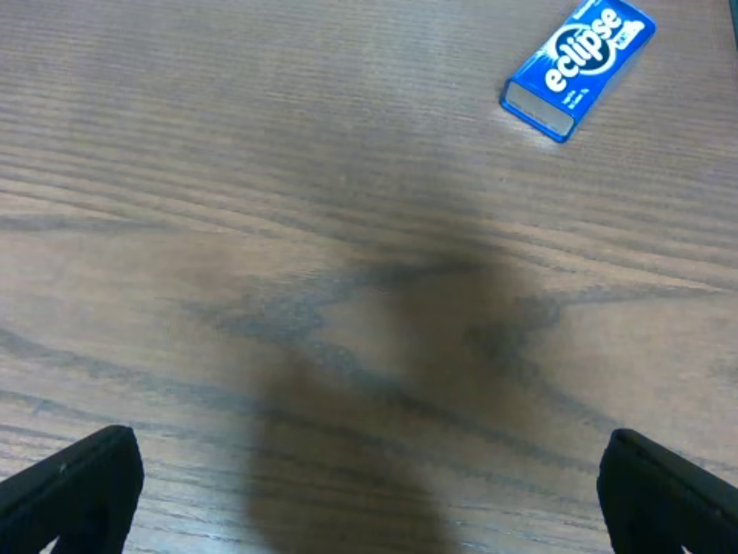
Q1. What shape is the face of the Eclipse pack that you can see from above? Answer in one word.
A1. Rectangular

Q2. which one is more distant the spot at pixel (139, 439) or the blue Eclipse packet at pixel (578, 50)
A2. The blue Eclipse packet at pixel (578, 50).

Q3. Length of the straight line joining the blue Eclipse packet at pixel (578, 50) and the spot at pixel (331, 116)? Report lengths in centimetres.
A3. 12.2cm.

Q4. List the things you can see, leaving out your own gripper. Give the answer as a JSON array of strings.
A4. ["blue Eclipse pack", "brown wood-grain surface", "dark object at the top right edge"]

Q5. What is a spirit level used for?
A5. Checking whether a surface is level

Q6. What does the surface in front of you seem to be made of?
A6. It seems to be made of wood, or something with a wood-grain finish.

